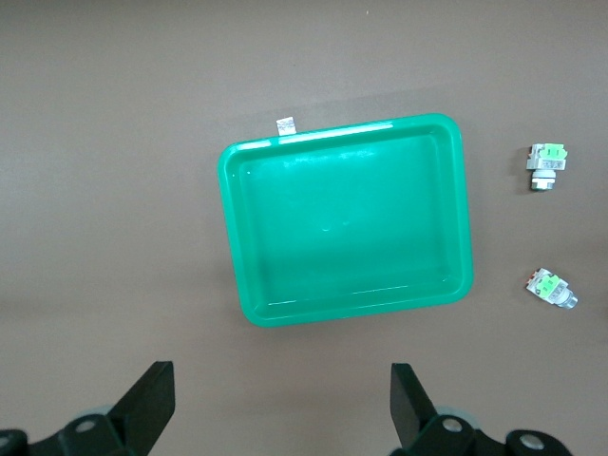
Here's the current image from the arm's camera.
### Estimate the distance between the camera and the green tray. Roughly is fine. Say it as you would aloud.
Five hundred thirty-four millimetres

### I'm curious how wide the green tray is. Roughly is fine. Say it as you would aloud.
Three hundred thirty-two millimetres

